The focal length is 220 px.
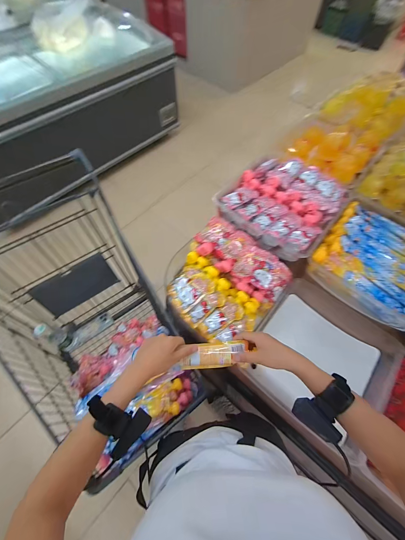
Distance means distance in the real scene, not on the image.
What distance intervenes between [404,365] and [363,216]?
15.00 inches

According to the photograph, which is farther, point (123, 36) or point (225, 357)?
point (123, 36)

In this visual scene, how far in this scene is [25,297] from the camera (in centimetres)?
75.2

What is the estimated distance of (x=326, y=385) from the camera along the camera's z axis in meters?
0.362

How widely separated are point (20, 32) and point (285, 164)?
222.4 cm

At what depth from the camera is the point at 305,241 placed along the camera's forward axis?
1.779ft

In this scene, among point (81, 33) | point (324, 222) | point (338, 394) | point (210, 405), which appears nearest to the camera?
point (338, 394)

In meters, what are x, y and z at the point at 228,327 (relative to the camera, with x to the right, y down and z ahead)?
(0.063, 0.142, 0.546)

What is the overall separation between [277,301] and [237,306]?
12.9 cm

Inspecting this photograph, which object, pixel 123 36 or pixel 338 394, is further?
pixel 123 36

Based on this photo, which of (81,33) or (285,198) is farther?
(81,33)

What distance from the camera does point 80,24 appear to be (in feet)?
4.863

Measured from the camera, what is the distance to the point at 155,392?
2.143 feet

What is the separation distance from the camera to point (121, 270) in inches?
36.56

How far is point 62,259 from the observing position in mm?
778

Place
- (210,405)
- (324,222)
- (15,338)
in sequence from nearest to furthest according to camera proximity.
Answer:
(324,222) → (15,338) → (210,405)

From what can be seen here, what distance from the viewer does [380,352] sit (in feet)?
1.890

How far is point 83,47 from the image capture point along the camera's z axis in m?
1.539

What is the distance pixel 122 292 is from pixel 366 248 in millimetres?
897

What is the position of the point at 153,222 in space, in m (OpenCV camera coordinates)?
(-0.399, -0.389, 1.806)

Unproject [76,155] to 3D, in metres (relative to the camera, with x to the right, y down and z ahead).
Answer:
(-0.386, -0.351, 0.677)

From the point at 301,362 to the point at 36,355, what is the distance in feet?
2.623

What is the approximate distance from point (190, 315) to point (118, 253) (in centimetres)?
47.8
